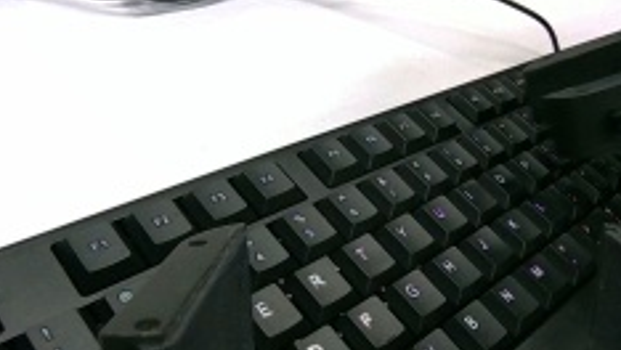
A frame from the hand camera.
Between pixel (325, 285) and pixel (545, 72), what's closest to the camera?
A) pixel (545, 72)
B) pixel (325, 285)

B)

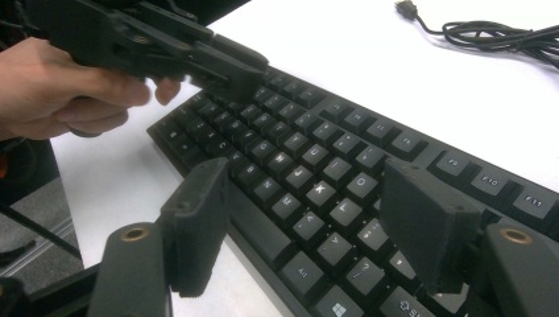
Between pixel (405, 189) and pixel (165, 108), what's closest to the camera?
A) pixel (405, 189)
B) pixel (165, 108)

A)

